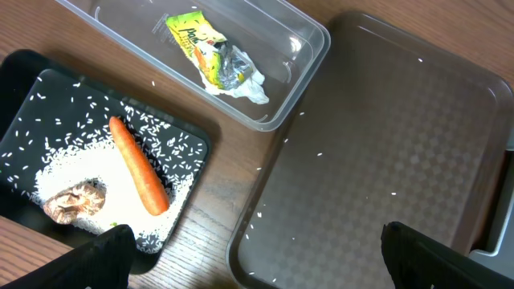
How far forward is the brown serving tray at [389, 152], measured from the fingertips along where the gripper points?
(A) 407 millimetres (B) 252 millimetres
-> B
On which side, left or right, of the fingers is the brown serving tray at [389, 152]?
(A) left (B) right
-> B
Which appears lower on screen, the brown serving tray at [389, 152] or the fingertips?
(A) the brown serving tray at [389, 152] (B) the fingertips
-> B
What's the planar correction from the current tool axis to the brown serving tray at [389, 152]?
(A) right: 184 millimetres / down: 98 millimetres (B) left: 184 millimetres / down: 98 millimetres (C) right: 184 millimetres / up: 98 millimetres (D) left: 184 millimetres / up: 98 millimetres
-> A
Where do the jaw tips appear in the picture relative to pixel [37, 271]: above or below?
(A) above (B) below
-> A
